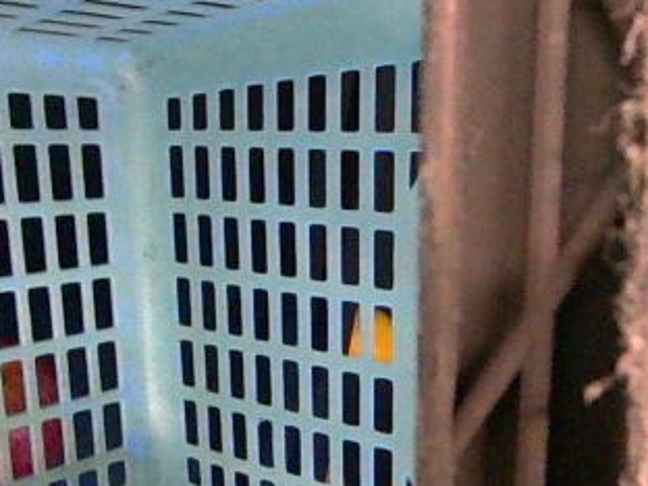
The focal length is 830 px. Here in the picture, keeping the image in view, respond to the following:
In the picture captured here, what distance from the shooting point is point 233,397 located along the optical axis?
35.8cm

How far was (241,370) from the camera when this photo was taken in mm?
350

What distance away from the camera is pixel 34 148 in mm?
342

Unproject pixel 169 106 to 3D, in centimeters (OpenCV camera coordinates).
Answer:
(-6.1, -5.3, 35.3)

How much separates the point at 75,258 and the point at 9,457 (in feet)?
0.28

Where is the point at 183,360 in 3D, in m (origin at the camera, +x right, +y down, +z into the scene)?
(-0.063, 0.054, 0.386)

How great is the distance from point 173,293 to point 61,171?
0.07m

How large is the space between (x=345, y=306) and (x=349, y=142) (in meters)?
0.06

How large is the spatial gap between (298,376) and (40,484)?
0.395 feet

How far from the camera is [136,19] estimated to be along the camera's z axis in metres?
0.31

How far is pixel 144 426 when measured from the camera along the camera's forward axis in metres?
0.38

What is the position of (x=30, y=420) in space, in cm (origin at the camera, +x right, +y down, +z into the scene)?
(-11.9, 7.3, 35.0)

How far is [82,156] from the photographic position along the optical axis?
0.35m

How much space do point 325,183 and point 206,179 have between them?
6.5 centimetres

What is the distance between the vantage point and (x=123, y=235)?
364 mm

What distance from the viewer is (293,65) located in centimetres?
30.3

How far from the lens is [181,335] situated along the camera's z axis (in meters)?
0.37

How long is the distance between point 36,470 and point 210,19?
19.4 cm
